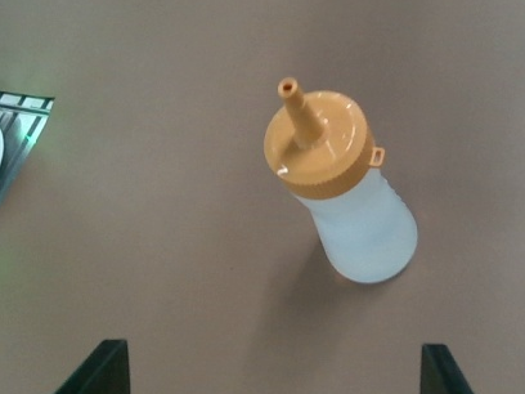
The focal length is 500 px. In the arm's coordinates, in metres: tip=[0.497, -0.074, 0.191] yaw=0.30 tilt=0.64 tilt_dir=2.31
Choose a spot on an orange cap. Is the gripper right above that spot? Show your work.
Orange cap: pixel (318, 144)
Where the gripper would land: (382, 382)
Offset right in the picture ≈ 0.001 m
Offset up in the picture ≈ 0.103 m
Picture right, in the arm's axes = (cos(yaw), sin(yaw)) = (cos(0.30), sin(0.30)) = (0.955, 0.296)
Picture up, in the arm's axes = (-sin(yaw), cos(yaw)) = (-0.296, 0.955)
Move = offset right * picture right + offset up * picture up = 0.001 * (0.955, 0.296) + 0.103 * (-0.296, 0.955) = (-0.030, 0.099) m
Goal = tip + move = (0.497, -0.074) + (-0.030, 0.099) = (0.467, 0.025) m
Length of the move = sqrt((-0.030)^2 + 0.099^2) = 0.103 m
Lined up (within 0.02 m)? 0.103 >= 0.02, so no
